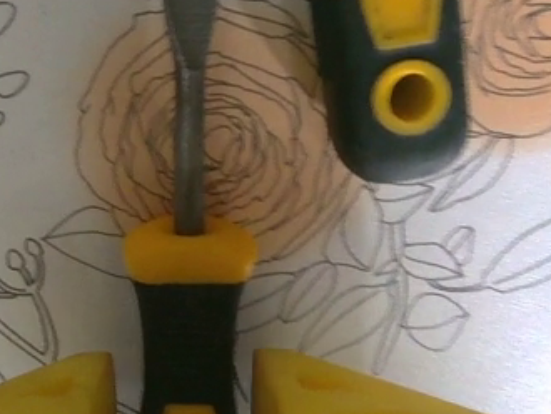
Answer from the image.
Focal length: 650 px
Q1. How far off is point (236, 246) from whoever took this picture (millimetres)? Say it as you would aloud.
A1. eighty-four millimetres

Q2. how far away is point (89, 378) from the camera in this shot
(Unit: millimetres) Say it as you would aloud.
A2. eighty-one millimetres

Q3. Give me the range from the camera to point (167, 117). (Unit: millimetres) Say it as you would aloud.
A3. eighty-five millimetres

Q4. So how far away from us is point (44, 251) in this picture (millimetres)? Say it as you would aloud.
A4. eighty-nine millimetres

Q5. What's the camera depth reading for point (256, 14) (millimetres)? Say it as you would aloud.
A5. eighty-one millimetres

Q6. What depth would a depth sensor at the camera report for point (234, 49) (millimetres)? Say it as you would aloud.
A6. eighty-two millimetres

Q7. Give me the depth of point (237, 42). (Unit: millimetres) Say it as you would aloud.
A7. eighty-two millimetres

